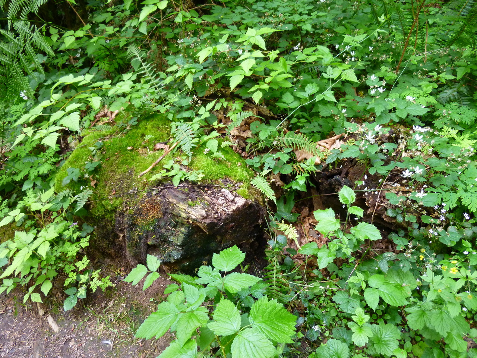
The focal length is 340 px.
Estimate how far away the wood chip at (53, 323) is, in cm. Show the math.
Opposite edges: (47, 316), (58, 332)
True size ≈ 8.4 cm
Size in the image = √((58 − 47)² + (332 − 316)²) = 19 px
Distance from the camera = focal length × true size ÷ size in the image = 340 × 8.4 ÷ 19 = 150.3 cm
